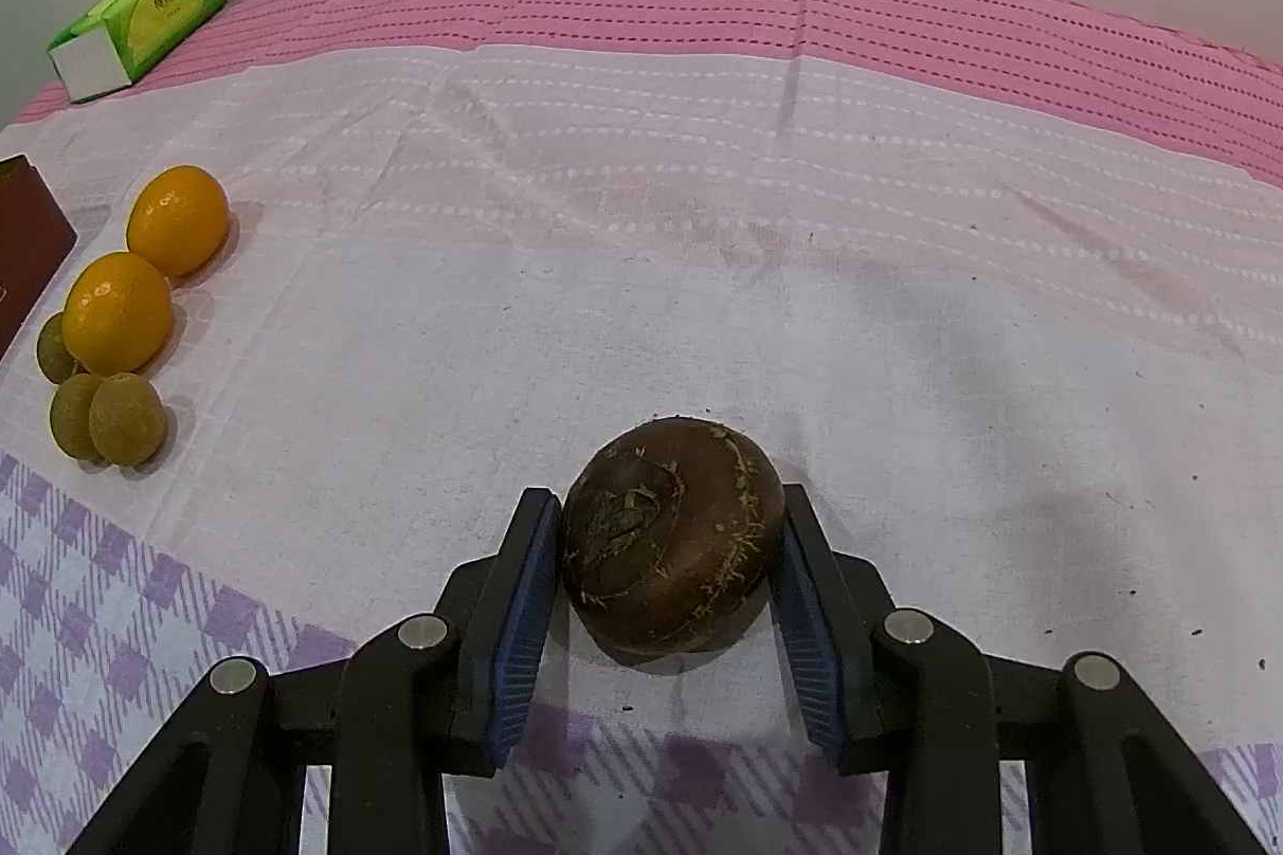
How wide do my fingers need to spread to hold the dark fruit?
about 4.1 centimetres
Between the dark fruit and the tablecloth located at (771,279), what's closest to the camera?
the dark fruit
